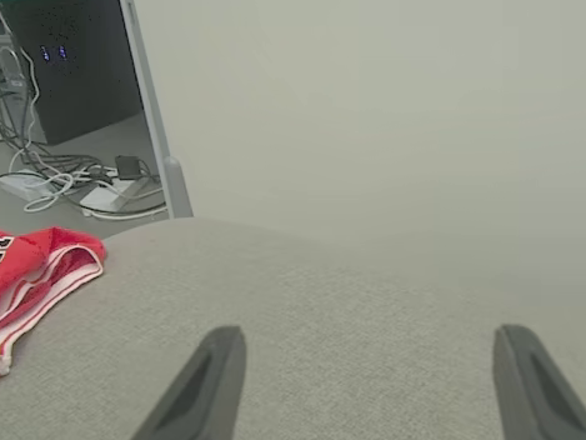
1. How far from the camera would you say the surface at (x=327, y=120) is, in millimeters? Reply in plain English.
The surface at (x=327, y=120) appears at a camera distance of 904 millimeters.
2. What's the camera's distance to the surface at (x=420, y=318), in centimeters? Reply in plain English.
The z-distance from the camera to the surface at (x=420, y=318) is 42.3 centimeters.
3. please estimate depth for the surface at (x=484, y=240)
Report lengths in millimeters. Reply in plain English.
The camera sees the surface at (x=484, y=240) at a depth of 790 millimeters.
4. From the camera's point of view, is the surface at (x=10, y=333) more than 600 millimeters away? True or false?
false
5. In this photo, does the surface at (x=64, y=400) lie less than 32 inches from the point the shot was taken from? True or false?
true
